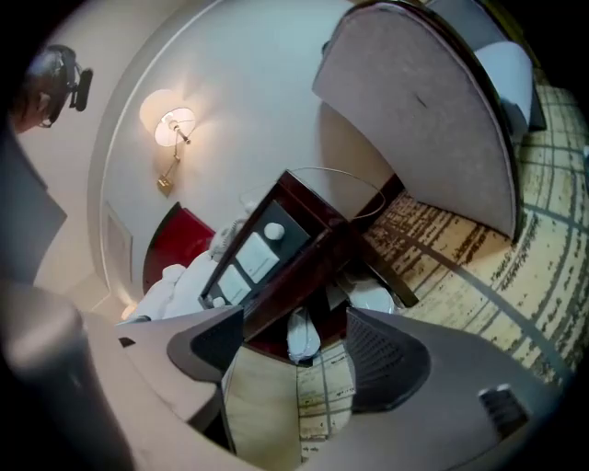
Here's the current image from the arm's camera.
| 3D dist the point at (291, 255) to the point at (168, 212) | 99.2 centimeters |
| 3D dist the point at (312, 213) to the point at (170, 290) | 63.4 centimeters |
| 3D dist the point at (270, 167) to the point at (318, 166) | 25.5 centimeters |
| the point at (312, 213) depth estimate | 26.2 centimeters |
